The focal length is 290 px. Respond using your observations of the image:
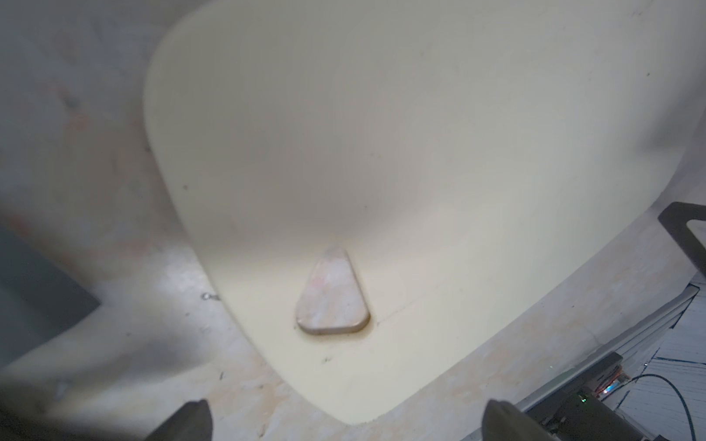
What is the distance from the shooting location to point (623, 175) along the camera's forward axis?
0.180 m

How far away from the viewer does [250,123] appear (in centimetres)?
7.2

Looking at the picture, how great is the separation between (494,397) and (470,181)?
226mm

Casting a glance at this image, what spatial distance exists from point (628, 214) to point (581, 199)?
0.272ft

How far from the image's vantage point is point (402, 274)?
0.403 feet

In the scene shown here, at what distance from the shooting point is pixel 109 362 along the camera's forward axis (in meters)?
0.078

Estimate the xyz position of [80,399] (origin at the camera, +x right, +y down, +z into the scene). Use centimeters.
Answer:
(-8.0, 4.9, 7.8)

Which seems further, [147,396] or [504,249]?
[504,249]

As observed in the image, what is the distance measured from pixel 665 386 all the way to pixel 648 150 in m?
0.603

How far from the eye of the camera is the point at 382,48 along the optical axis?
0.080 meters

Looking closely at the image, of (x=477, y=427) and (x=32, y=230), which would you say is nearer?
(x=32, y=230)

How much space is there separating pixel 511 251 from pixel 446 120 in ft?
0.291

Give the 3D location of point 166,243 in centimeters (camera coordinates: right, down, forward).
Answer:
(-4.9, 0.6, 7.4)

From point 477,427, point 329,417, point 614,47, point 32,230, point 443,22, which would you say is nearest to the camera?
point 32,230

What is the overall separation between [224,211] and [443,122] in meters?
0.072

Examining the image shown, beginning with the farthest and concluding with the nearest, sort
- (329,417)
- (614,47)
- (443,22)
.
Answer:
(329,417) > (614,47) > (443,22)

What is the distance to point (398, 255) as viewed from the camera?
117 millimetres

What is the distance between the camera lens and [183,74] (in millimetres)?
63

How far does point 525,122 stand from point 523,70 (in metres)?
0.019

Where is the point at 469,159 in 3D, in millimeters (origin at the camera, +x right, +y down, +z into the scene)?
(42, -20, 111)

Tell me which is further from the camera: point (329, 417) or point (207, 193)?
point (329, 417)

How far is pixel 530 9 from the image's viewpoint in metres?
0.096

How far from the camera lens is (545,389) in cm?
31.2
